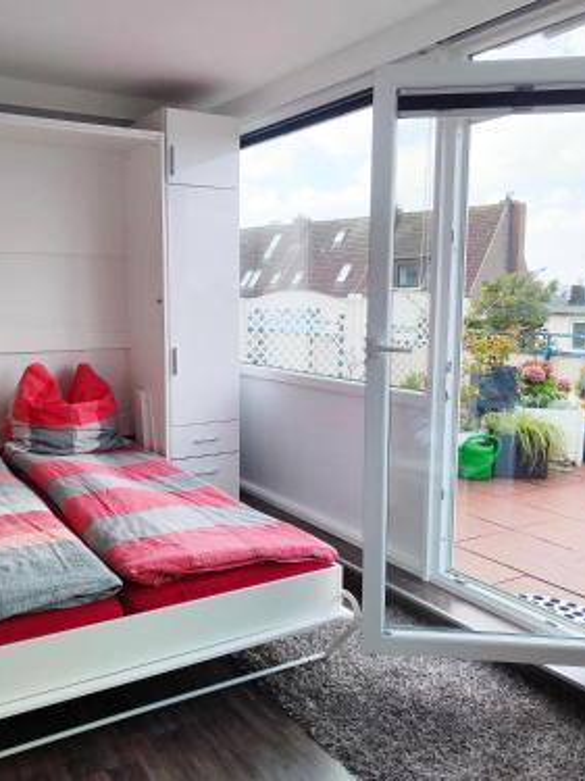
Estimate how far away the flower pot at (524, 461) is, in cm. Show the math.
Edge pixels: (495, 461), (549, 461)
Real size ≈ 21.4 cm
Size in the image = 549 − 495 = 54 px
Focal length ≈ 710 px
Distance from the camera = focal length × real size / size in the image = 710 × 21.4 / 54 = 281.4 cm
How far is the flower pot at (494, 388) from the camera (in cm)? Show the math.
Edge pixels: (497, 365), (497, 412)
Real size ≈ 18.4 cm
Size in the image = 412 − 365 = 47 px
Distance from the camera = focal length × real size / size in the image = 710 × 18.4 / 47 = 278.0 cm
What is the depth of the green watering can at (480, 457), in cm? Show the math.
Edge pixels: (478, 433), (478, 480)
Real size ≈ 19.5 cm
Size in the image = 480 − 433 = 47 px
Distance from the camera = focal length × real size / size in the image = 710 × 19.5 / 47 = 294.6 cm
